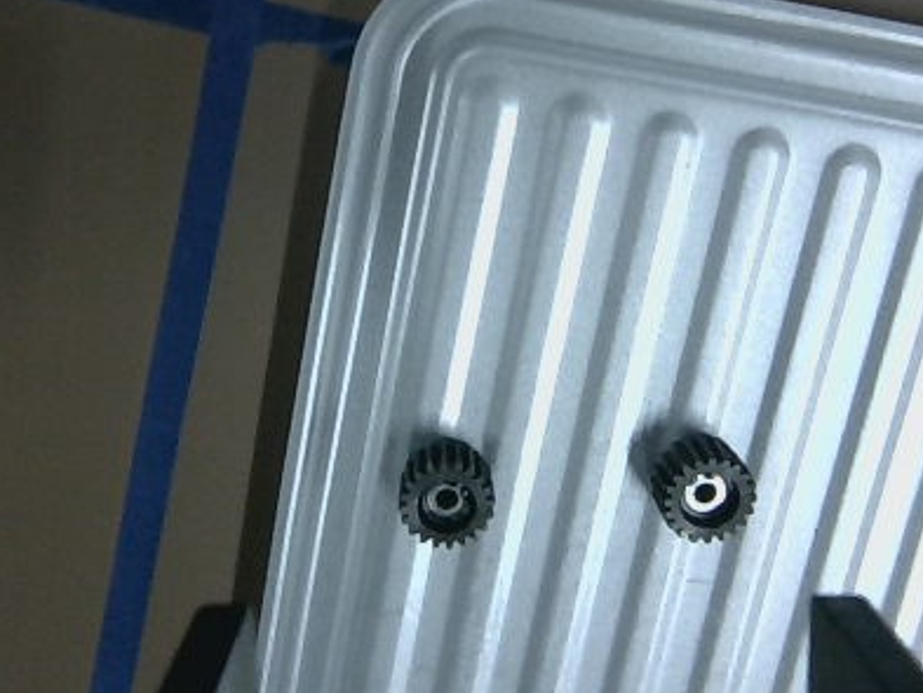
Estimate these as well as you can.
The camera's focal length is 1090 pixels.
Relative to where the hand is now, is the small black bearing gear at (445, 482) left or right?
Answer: From what I can see, left.
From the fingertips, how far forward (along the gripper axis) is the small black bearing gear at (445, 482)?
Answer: 0.084 m from the fingertips.
